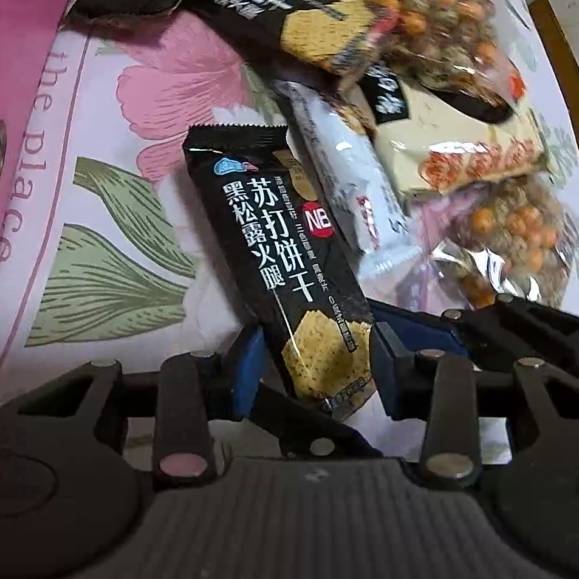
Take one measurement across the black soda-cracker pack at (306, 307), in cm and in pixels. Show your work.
True size ≈ 12.1 cm
Edge pixels: (226, 124), (353, 413)
Apparent size = sqrt((353 - 226)^2 + (413 - 124)^2) = 316 px
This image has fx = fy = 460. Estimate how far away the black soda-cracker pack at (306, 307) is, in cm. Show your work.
Distance from the camera = focal length * true size / apparent size = 460 * 12.1 / 316 = 17.6 cm
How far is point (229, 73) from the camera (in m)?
0.223
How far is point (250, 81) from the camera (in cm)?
22.8
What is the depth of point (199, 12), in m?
0.220
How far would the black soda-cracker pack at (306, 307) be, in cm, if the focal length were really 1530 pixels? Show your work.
Distance from the camera = focal length * true size / apparent size = 1530 * 12.1 / 316 = 58.6 cm
